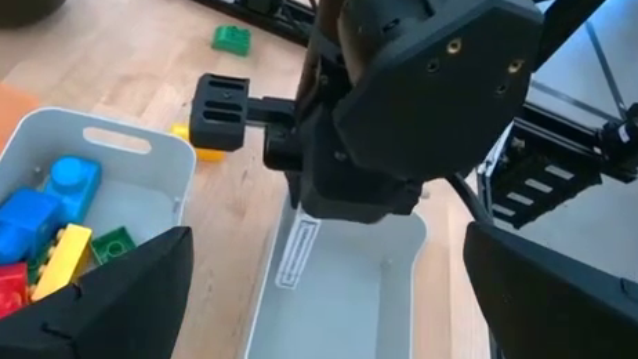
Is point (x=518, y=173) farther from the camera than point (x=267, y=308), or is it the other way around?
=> point (x=518, y=173)
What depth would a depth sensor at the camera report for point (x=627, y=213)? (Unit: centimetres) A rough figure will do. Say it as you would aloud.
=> two hundred twenty-one centimetres
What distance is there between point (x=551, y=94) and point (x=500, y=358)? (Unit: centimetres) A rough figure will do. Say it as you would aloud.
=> two hundred fifty-two centimetres
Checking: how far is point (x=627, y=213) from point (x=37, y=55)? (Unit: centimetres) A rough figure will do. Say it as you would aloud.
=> two hundred forty-nine centimetres
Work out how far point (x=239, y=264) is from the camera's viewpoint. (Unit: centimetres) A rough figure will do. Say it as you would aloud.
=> forty-two centimetres
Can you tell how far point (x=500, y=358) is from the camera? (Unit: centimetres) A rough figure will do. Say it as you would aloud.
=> forty-seven centimetres
